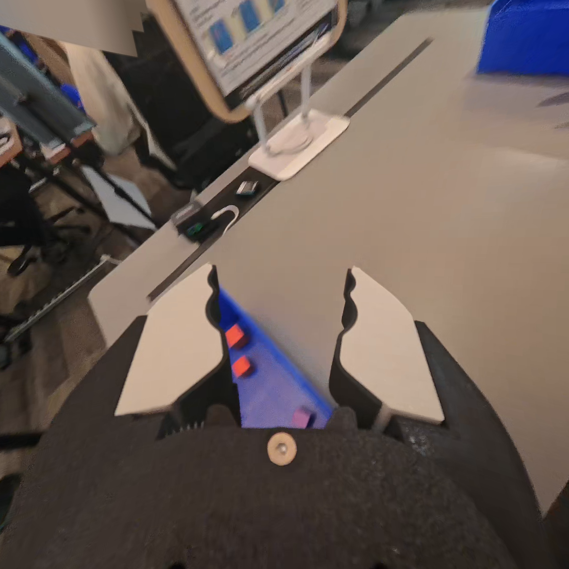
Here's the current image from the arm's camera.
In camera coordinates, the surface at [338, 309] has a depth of 14.5 in.
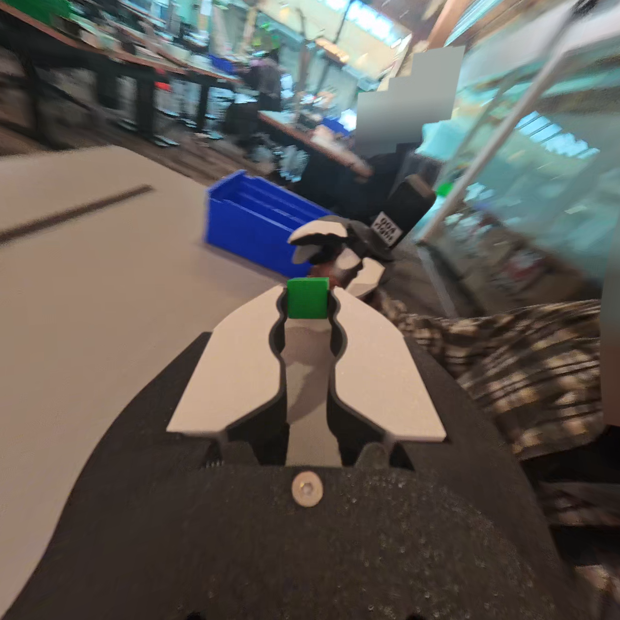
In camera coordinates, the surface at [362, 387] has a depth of 2.9 in.
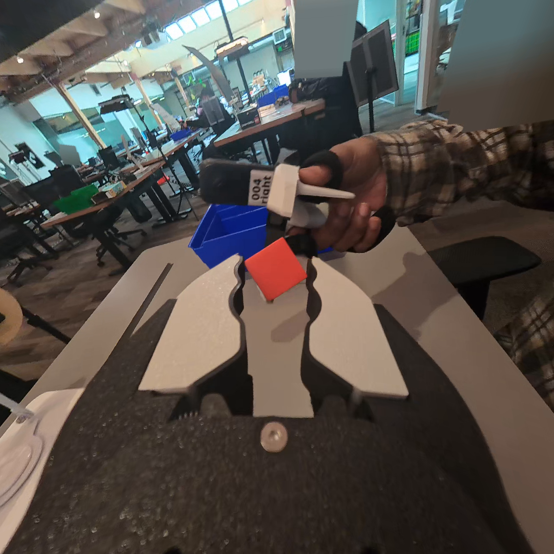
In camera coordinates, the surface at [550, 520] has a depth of 6.5 in.
